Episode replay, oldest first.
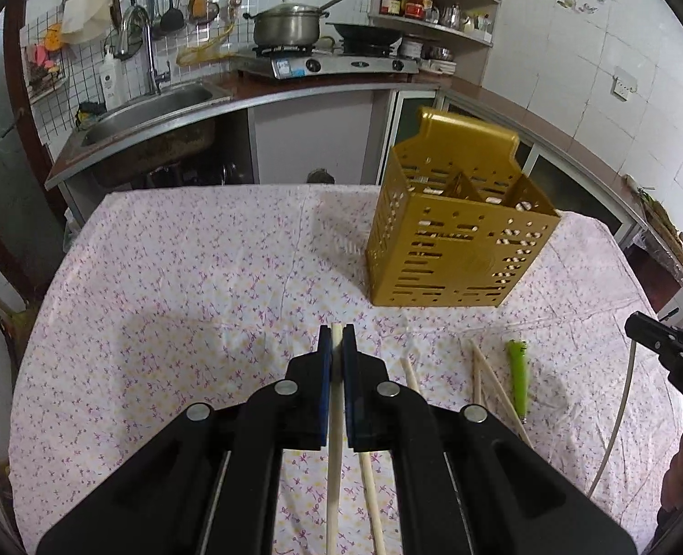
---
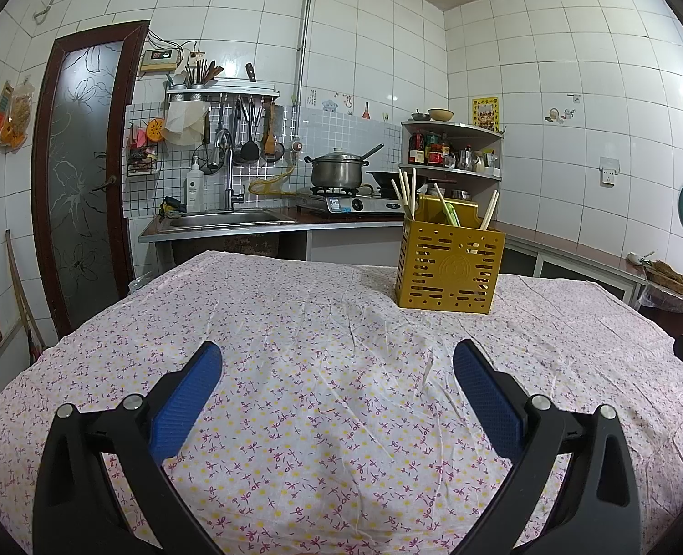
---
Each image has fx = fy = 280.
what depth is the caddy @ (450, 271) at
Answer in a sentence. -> I'd estimate 391 millimeters.
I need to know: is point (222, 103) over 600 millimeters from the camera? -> Yep.
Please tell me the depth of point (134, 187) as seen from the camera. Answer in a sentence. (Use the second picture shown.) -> The camera is 1086 millimeters from point (134, 187).
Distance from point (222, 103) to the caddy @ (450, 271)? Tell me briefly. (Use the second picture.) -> Roughly 1364 millimeters.
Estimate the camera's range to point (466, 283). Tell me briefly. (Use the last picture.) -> 395 millimeters.
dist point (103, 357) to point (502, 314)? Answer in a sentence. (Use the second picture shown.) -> It comes to 545 millimeters.
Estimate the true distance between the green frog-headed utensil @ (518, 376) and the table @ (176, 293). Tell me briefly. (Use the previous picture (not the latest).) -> approx 347 millimeters
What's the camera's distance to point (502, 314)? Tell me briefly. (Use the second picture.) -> Somewhere near 401 millimeters.
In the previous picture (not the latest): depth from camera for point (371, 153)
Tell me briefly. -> Roughly 1189 millimeters.
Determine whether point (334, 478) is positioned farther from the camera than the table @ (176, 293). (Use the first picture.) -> Nope.
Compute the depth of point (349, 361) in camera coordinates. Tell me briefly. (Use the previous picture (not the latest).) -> 95 millimeters.
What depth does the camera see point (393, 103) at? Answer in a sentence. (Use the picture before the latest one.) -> The depth is 972 millimeters.
